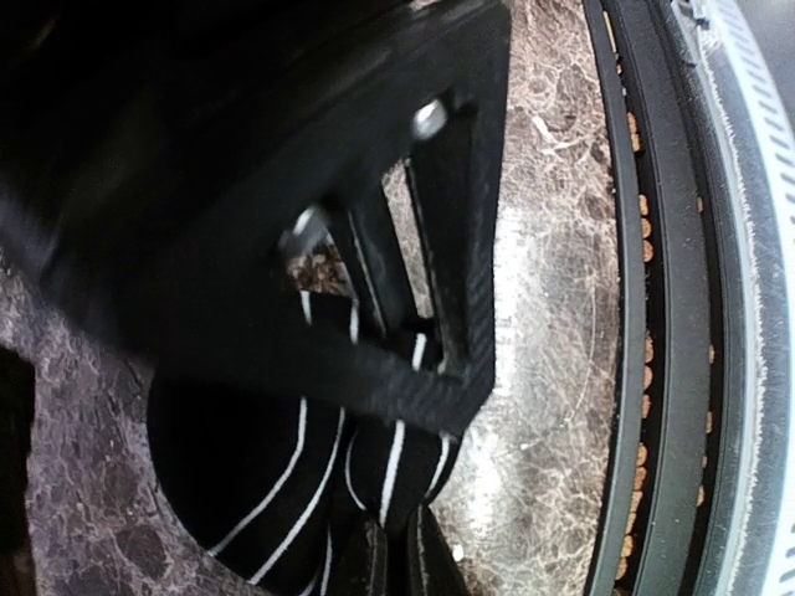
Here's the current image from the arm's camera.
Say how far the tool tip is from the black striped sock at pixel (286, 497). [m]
0.03 m in a straight line.
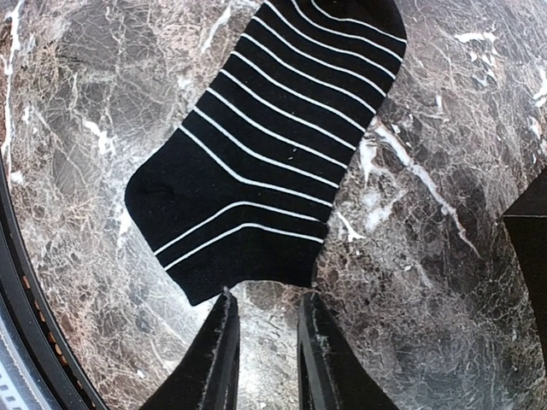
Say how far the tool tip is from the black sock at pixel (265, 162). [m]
0.07 m in a straight line.
